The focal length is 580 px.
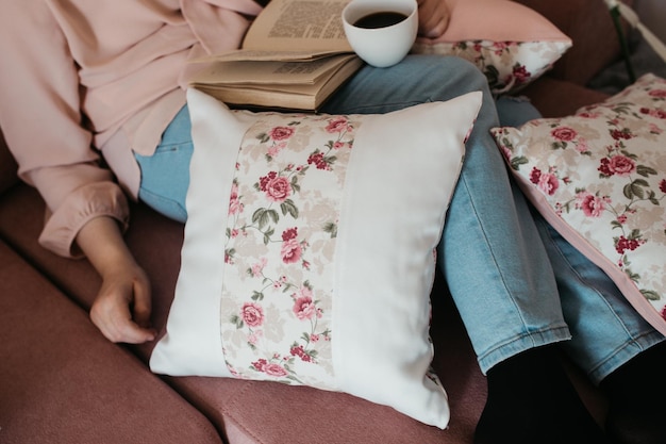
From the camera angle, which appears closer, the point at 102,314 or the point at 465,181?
the point at 465,181

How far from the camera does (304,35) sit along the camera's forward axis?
3.07ft

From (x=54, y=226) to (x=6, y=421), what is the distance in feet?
1.06

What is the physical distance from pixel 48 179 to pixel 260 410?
566 millimetres

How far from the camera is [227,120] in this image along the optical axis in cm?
80

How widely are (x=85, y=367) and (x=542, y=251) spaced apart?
2.24ft

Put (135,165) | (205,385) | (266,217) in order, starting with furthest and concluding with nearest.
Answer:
(135,165), (205,385), (266,217)

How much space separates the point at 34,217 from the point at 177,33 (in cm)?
46

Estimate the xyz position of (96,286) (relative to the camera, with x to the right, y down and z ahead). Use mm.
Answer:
(-413, 113, 1021)

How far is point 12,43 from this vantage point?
0.93 m

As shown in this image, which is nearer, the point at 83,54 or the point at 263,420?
the point at 263,420

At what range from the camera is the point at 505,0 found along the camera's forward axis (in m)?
0.99

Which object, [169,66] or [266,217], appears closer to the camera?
[266,217]

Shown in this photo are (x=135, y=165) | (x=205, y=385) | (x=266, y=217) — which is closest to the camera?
(x=266, y=217)

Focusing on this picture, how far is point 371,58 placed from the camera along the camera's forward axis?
0.86 metres

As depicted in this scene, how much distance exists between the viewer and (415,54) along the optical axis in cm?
94

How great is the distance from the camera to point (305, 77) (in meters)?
0.81

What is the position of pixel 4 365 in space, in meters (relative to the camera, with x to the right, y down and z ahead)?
(-0.50, 0.22, 0.89)

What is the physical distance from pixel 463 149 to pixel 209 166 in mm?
331

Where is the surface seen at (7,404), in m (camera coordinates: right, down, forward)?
(-0.47, 0.26, 0.84)

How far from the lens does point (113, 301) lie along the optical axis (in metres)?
0.89

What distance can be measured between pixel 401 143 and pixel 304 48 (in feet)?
0.98

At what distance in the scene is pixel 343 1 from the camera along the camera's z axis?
98cm
